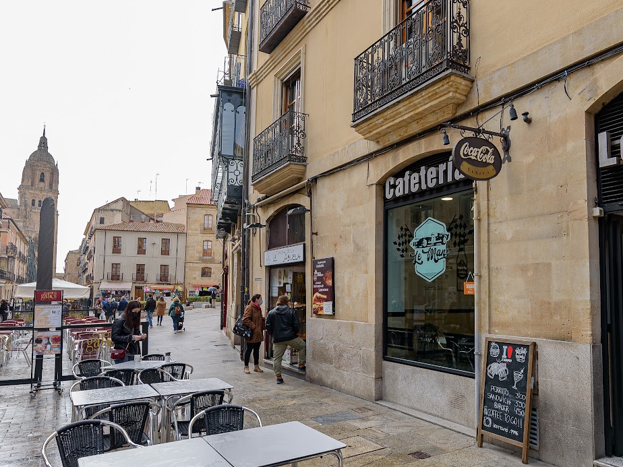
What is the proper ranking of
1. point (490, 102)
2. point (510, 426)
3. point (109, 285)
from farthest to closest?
point (109, 285)
point (490, 102)
point (510, 426)

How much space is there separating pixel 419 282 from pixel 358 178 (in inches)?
92.7

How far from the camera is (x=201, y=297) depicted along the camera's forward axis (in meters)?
50.3

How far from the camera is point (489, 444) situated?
5.80 m

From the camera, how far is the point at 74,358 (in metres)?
11.9

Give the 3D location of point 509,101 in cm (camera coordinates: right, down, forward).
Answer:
(241, -159, 619)

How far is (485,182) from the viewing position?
21.1 ft

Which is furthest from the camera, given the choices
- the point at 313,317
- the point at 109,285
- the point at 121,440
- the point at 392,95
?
the point at 109,285

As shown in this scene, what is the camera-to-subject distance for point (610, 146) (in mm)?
5163

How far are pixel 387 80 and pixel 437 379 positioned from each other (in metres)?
4.59

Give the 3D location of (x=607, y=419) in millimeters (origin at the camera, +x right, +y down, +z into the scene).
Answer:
(2957, 1859, 4892)

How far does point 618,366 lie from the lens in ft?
16.3

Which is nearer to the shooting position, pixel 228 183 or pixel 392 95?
pixel 392 95

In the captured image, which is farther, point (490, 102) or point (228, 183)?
point (228, 183)

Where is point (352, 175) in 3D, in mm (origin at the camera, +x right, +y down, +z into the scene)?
(789, -1057, 9578)

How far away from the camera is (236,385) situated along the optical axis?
1004 cm

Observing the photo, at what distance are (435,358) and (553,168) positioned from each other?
130 inches

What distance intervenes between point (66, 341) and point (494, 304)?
1251 centimetres

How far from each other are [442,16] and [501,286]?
377cm

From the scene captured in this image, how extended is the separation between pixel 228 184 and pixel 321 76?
20.2 ft

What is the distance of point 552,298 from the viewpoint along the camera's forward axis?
5.39 meters

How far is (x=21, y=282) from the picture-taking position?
68.7 metres

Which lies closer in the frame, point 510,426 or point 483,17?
point 510,426
